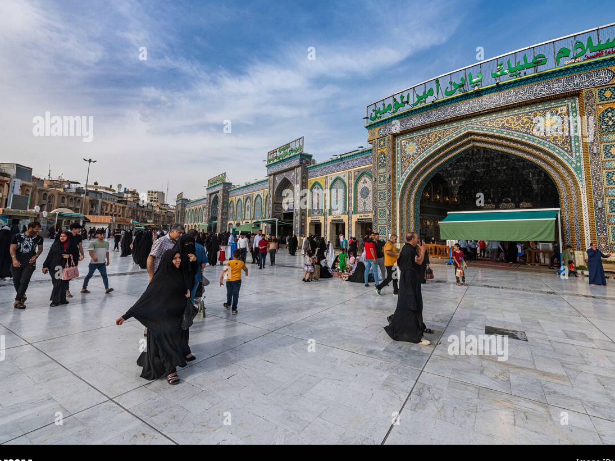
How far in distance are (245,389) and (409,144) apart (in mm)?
15847

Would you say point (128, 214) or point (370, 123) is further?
point (128, 214)

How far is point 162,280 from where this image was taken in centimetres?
283

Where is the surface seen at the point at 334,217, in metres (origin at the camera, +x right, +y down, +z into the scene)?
(2.11, -1.06, 21.89)

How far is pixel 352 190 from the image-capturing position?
68.3 feet

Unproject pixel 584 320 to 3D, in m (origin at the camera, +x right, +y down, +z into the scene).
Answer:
(4.70, 1.52, 4.75)

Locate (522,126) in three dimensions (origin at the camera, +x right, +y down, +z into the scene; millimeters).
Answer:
(9405, -4568, 12161)

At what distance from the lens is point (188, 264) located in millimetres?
2989

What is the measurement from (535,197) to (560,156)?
27.1 ft

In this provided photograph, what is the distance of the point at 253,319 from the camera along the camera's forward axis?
180 inches

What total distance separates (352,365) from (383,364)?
1.13ft

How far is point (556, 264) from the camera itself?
12.8 m

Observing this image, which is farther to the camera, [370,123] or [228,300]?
[370,123]

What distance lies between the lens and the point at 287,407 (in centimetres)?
223

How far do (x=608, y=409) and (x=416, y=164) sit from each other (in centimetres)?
1439

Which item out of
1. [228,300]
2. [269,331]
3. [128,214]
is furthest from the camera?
[128,214]

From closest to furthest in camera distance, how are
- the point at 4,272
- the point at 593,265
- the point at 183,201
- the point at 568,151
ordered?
the point at 4,272 → the point at 593,265 → the point at 568,151 → the point at 183,201

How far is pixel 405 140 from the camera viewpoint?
15.9 meters

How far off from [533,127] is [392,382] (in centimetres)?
1412

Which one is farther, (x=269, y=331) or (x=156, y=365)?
(x=269, y=331)

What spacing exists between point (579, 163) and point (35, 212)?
2003 inches

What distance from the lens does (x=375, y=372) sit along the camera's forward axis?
2.83 meters

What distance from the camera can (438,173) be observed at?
18.7 meters
